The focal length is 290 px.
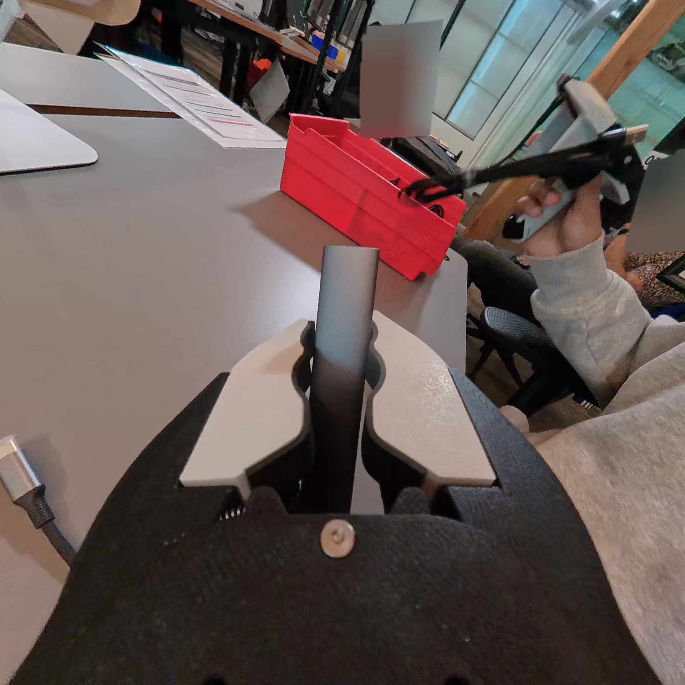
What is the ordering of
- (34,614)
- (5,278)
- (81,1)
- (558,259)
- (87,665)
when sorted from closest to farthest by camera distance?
(87,665)
(34,614)
(5,278)
(81,1)
(558,259)

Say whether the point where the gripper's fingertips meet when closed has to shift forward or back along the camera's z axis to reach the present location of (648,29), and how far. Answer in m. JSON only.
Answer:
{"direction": "forward", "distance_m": 1.591}

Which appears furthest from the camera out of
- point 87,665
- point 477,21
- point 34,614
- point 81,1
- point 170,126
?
point 477,21

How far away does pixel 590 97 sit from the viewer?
26.2cm

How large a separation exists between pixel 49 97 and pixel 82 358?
405mm

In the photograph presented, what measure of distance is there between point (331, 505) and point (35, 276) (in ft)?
0.84

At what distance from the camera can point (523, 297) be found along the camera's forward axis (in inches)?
45.04

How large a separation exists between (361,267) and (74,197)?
32.2 cm

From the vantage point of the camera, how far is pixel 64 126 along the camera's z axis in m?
0.33

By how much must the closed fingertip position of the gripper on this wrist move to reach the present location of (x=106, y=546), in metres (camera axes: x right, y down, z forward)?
(-0.042, 0.047, -0.092)

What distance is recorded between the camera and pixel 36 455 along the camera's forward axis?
14.6 cm

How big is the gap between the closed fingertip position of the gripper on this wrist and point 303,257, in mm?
256

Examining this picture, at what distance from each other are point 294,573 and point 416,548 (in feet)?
0.07

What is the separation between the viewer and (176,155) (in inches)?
15.73

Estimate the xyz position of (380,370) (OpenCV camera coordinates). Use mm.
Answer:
(13, 9, 96)

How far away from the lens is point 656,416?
0.26 m

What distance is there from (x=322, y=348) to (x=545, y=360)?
0.46 m

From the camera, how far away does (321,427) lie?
0.11 m

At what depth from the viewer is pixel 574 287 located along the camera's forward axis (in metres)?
0.37

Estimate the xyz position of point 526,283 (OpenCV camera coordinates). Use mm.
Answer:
(721, -230, 1125)

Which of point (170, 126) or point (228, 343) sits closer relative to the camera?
point (228, 343)

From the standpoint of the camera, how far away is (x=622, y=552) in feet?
0.70

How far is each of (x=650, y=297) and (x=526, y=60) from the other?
6.51m

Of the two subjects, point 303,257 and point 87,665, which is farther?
point 303,257

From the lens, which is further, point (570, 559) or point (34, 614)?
point (34, 614)

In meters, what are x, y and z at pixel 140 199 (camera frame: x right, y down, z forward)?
(-0.216, -0.153, 0.308)

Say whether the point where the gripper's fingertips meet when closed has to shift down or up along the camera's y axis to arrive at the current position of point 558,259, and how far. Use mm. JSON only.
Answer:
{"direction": "up", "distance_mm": 93}
